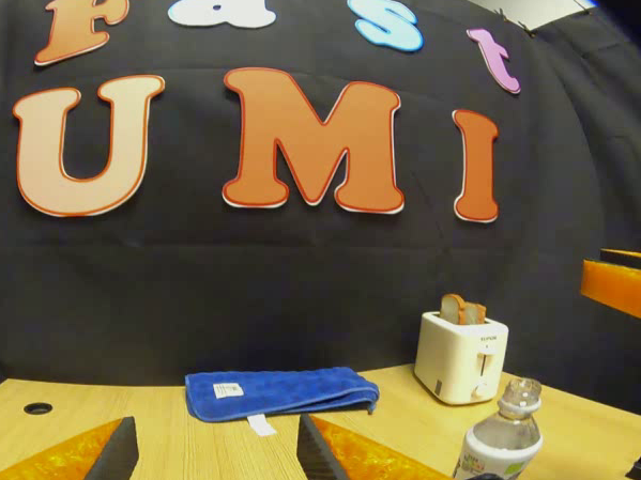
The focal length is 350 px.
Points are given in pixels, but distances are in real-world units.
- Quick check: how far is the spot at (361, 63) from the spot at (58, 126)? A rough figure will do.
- 649 millimeters
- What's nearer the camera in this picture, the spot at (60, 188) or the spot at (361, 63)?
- the spot at (60, 188)
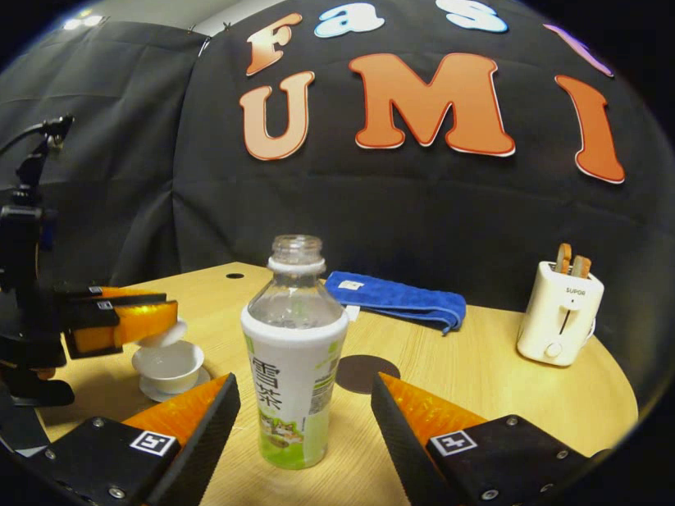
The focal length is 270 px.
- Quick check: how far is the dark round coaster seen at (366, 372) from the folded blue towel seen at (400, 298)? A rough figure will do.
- 227 millimeters
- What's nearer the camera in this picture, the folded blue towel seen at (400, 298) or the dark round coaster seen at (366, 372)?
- the dark round coaster
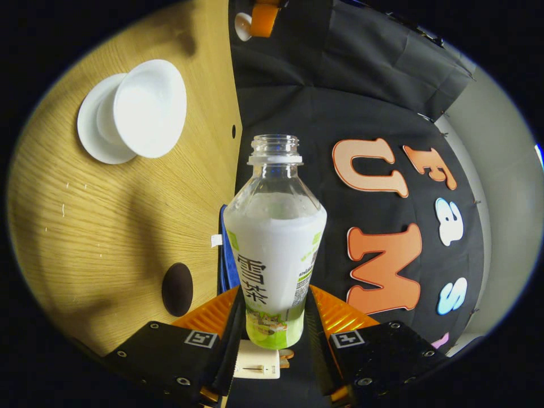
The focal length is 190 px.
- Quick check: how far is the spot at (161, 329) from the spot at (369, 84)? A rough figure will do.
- 1174 millimeters
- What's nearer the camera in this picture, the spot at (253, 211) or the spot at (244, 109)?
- the spot at (253, 211)
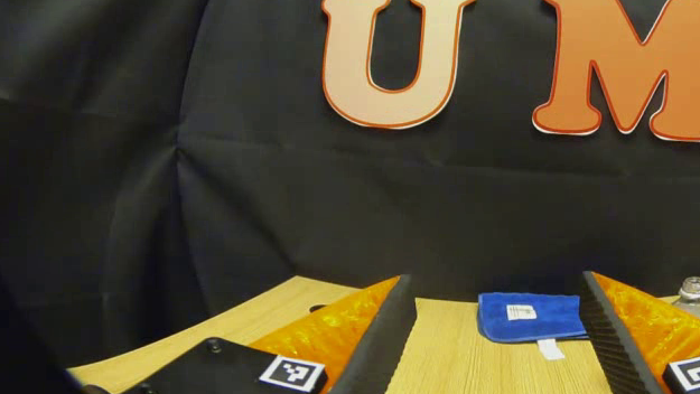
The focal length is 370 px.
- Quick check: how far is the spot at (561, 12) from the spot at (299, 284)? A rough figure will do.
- 814 millimeters
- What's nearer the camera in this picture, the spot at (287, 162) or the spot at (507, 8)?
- the spot at (507, 8)
